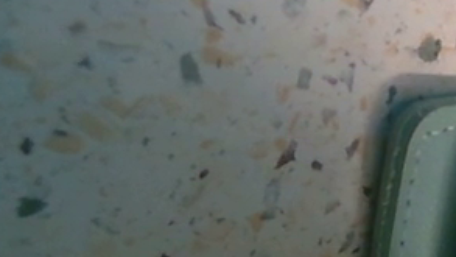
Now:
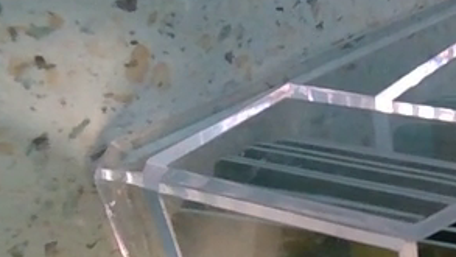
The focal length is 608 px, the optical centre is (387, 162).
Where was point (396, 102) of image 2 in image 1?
out of view
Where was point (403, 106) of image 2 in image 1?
out of view
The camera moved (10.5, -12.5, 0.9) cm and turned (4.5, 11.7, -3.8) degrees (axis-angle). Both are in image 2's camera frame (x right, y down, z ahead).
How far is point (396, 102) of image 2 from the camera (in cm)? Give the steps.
Match in image 1: out of view, so can't triangulate
Depth by eye ≈ 10.1 cm
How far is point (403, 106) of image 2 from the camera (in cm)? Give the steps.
Match in image 1: out of view, so can't triangulate
Depth by eye ≈ 10.0 cm
